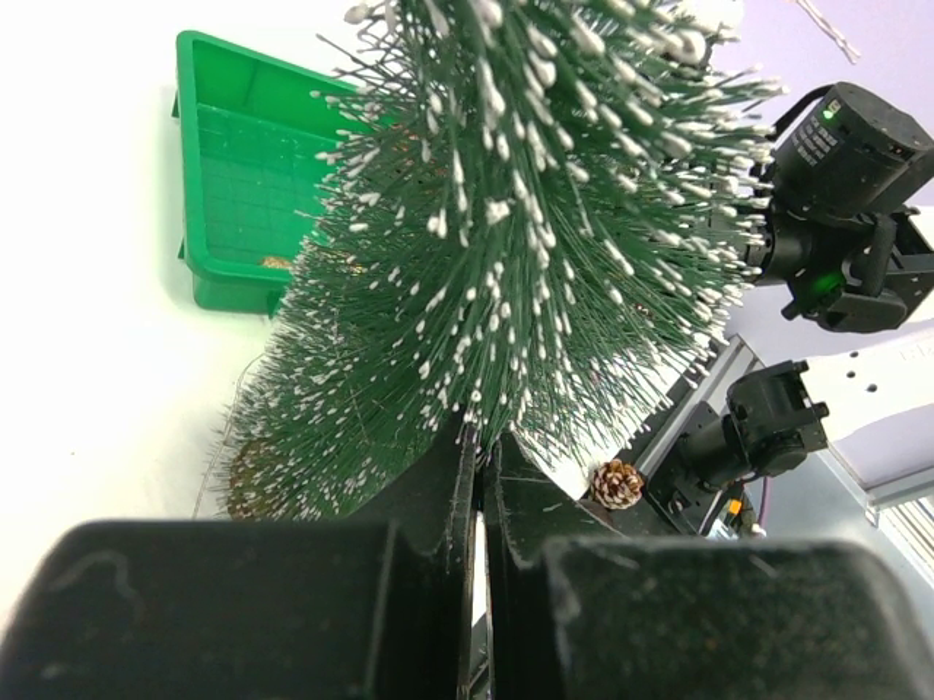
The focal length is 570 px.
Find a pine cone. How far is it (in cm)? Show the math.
Location: (618, 484)
Edges: (591, 484), (642, 484)
Span in pixels = 642 - 591 = 51 px
True span ≈ 4.8 cm
Depth = focal length * true span / span in pixels = 570 * 4.8 / 51 = 53.6 cm
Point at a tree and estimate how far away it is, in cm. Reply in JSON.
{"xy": [540, 222], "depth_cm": 9.8}
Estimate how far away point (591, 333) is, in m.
0.121
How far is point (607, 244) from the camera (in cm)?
10.5
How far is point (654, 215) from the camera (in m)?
0.108
